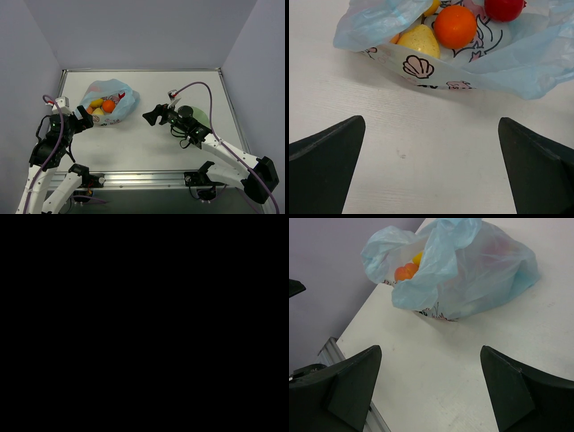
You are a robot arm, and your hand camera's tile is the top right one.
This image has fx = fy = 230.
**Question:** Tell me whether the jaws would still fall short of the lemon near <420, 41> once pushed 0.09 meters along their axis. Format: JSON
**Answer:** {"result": true}

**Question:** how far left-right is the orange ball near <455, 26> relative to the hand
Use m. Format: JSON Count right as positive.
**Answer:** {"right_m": 0.030}

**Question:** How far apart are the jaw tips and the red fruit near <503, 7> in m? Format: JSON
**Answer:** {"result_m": 0.334}

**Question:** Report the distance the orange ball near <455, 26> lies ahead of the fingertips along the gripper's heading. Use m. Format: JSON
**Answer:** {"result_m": 0.242}

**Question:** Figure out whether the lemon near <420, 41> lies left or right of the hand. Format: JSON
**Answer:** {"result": "left"}

